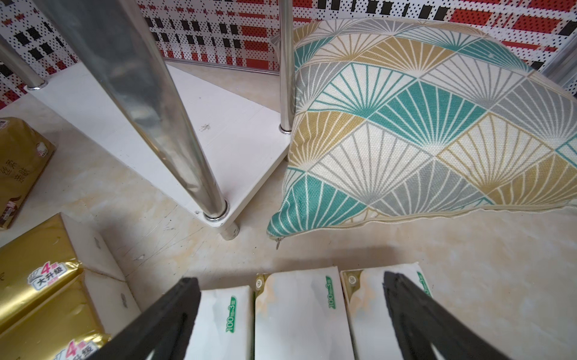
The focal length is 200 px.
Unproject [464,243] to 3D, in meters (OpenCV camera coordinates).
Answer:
(0.247, 0.089, 0.287)

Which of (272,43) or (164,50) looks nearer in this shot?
(272,43)

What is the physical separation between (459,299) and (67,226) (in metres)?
0.470

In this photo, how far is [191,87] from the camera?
1.252ft

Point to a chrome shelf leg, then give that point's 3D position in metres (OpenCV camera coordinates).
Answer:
[174, 124], at (-0.080, -0.033, 0.138)

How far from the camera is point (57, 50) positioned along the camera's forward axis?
565 millimetres

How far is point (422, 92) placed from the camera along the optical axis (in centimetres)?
20.7

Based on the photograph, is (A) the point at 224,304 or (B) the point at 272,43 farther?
(B) the point at 272,43

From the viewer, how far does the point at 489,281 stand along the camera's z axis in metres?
0.259

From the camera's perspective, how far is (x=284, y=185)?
0.219 meters

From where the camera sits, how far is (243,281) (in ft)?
0.844

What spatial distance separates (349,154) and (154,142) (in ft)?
0.524

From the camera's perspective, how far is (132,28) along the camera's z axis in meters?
0.101

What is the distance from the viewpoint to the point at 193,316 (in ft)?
0.310

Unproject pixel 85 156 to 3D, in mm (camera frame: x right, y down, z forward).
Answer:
(-379, -35, 371)

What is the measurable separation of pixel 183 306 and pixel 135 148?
0.290 m

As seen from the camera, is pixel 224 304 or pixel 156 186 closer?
pixel 224 304

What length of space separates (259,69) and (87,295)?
0.555m
